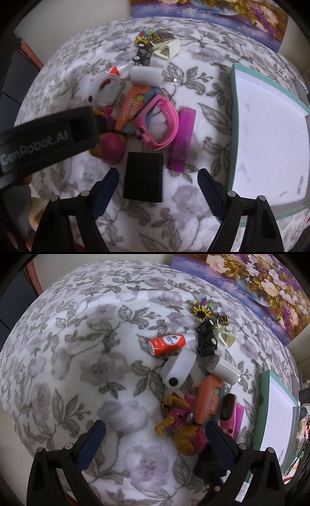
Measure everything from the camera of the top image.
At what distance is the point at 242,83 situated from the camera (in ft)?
0.50

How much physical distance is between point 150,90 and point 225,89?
0.393 ft

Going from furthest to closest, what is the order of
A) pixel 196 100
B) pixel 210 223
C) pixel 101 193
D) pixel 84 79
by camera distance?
pixel 84 79, pixel 196 100, pixel 210 223, pixel 101 193

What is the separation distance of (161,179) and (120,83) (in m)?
0.16

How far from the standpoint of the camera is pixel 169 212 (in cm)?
12.1

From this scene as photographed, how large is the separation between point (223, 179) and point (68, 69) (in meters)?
0.43

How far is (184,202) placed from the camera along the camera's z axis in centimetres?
12.3

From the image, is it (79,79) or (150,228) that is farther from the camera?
(79,79)

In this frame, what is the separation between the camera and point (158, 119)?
15.5 centimetres

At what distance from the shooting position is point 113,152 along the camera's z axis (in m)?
0.12

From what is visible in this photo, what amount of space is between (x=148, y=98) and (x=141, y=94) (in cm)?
1.1

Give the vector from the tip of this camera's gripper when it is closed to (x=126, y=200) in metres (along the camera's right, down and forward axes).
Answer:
(-0.039, 0.044, 0.002)

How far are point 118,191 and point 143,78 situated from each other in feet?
0.49

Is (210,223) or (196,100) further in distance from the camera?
(196,100)

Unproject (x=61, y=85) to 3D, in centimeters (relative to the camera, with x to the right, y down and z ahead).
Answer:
(-25.4, -13.5, 21.7)

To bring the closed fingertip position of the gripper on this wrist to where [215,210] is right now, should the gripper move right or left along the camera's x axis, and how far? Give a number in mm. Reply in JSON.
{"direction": "right", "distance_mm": 41}

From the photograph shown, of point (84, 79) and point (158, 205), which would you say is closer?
point (158, 205)

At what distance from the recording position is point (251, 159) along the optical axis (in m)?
0.12

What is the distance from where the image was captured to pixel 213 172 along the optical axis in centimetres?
12.8

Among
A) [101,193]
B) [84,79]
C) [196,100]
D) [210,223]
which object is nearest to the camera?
[101,193]

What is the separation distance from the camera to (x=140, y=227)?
118 mm

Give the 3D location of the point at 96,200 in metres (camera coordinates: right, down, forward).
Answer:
(-0.040, 0.042, 0.064)

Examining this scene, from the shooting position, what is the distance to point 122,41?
0.22 meters

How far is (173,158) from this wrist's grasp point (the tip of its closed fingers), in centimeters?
2.1

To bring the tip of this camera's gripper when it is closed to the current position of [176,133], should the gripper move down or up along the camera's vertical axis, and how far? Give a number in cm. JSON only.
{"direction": "up", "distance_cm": 4.0}

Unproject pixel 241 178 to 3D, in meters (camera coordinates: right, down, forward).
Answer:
(0.109, 0.054, 0.117)

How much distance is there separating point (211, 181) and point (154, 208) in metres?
0.08
